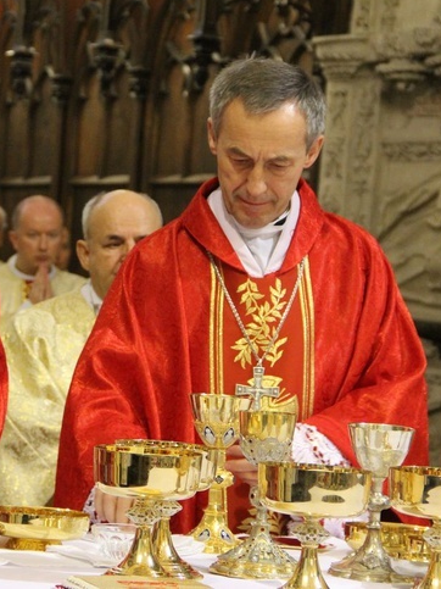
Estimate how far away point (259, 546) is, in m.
2.795
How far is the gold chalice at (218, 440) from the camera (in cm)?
289.6
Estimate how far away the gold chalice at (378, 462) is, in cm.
278.9
